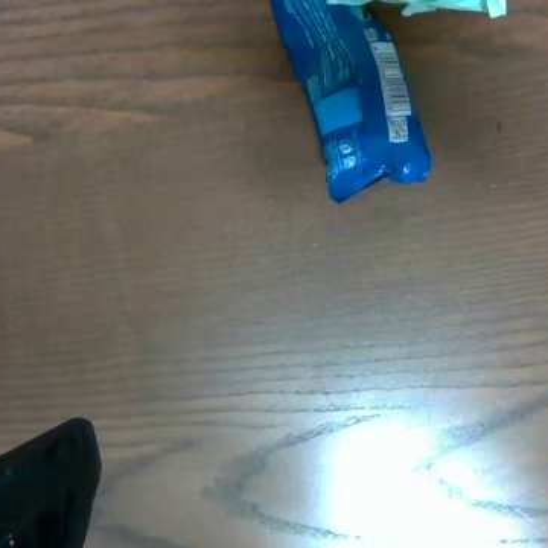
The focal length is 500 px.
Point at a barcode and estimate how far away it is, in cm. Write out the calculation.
Position in the image: (388, 63)
Edge pixels: (383, 42), (400, 116)
Span in pixels = √((400 − 383)² + (116 − 42)²) = 76 px
Real span ≈ 3.6 cm
Distance from the camera = focal length × real span ÷ span in pixels = 500 × 3.6 ÷ 76 = 23.7 cm
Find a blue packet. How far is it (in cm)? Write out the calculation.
Position in the image: (337, 43)
Edge pixels: (309, 102), (402, 73)
Span in pixels = √((402 − 309)² + (102 − 73)²) = 97 px
Real span ≈ 4.6 cm
Distance from the camera = focal length × real span ÷ span in pixels = 500 × 4.6 ÷ 97 = 23.7 cm
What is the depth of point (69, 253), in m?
0.278
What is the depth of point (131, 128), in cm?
27.2
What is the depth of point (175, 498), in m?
0.285
